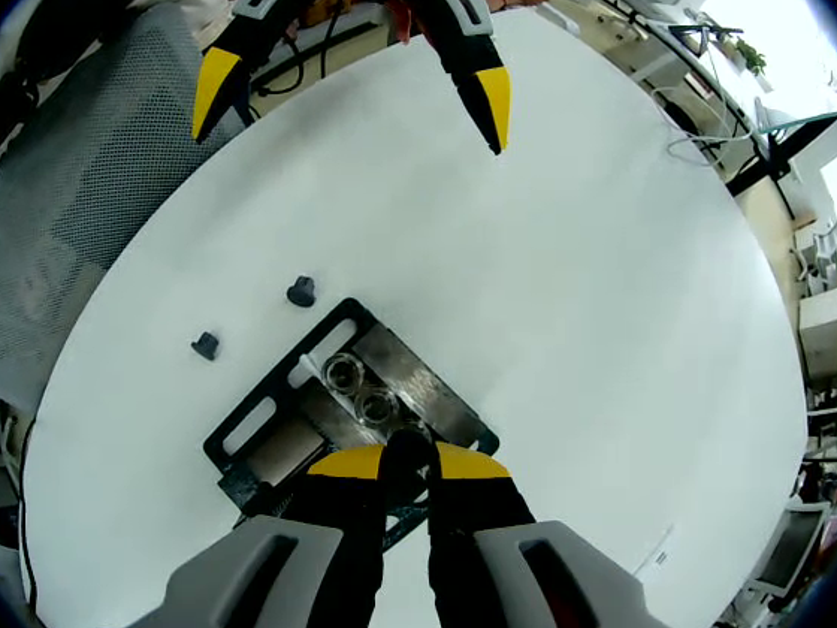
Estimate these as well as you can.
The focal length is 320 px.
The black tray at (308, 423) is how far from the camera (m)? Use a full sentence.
From the lens, the black tray at (308, 423) is about 0.159 m away.

